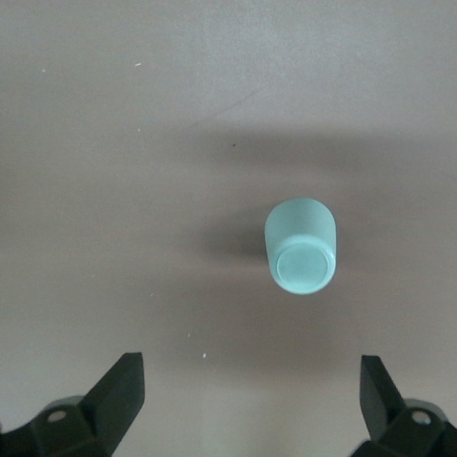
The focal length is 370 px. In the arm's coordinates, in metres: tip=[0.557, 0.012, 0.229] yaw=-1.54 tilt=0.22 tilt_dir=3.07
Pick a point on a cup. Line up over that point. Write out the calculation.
Cup: pixel (301, 247)
Spot straight below the gripper: (271, 229)
Offset right in the image ≈ 0.026 m
Offset up in the image ≈ -0.001 m
Image right, in the arm's axes = (cos(yaw), sin(yaw)) = (cos(-1.54), sin(-1.54)) = (0.031, -1.000)
Image up, in the arm's axes = (-sin(yaw), cos(yaw)) = (1.000, 0.031)
Move = offset right * image right + offset up * image up = 0.026 * (0.031, -1.000) + (-0.001) * (1.000, 0.031) = (0.000, -0.026) m
Goal = tip + move = (0.557, 0.012) + (0.000, -0.026) = (0.557, -0.014) m
Distance to move = sqrt(0.000^2 + (-0.026)^2) = 0.026 m
Lined up already (within 0.02 m)? 0.026 >= 0.02, so no
